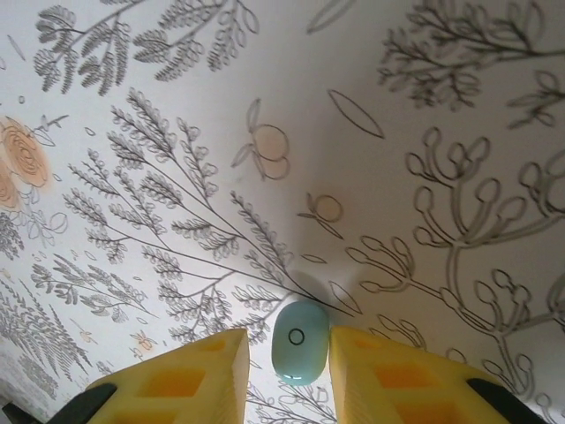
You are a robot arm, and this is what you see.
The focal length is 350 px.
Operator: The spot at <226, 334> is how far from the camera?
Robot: 8.5 centimetres
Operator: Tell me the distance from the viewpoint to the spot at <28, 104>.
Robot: 12.3 centimetres
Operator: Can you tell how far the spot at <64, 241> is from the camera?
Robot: 15.9 centimetres
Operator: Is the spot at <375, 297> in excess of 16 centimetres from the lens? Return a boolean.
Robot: false
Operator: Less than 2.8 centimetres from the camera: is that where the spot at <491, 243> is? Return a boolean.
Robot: false
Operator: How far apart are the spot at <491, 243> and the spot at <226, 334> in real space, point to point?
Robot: 6.2 centimetres
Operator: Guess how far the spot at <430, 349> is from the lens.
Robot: 8.5 centimetres
